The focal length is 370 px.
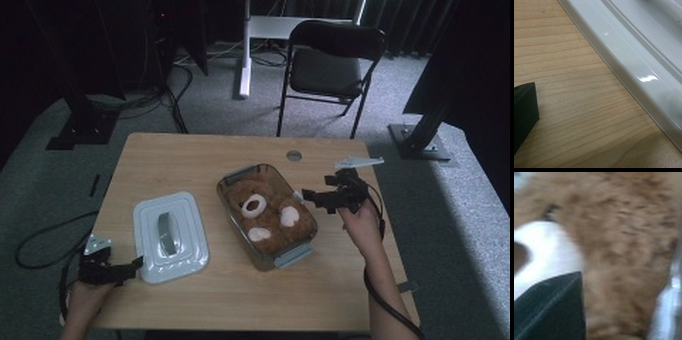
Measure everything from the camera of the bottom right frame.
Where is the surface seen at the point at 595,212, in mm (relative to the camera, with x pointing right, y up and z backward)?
(0, 24, -218)

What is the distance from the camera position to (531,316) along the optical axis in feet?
0.253

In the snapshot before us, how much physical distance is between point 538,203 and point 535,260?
4.4cm

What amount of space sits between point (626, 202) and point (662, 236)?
2.9 centimetres

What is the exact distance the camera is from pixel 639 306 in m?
0.194

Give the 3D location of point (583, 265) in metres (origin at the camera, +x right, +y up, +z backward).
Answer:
(-0.007, -0.005, -0.206)

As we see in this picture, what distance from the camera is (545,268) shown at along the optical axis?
0.658 feet

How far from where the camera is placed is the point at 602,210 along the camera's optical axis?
0.218 m

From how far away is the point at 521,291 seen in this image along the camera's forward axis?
0.669 ft

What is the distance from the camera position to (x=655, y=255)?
211mm

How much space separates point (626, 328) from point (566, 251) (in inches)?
2.02

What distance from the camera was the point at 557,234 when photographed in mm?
209

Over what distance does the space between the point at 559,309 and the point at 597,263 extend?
0.396 feet

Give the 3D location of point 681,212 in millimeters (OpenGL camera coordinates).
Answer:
(51, 27, -227)

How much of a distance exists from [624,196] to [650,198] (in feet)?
0.050

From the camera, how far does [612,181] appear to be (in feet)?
0.753

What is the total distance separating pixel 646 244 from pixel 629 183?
0.136ft

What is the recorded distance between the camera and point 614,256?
20.7 cm
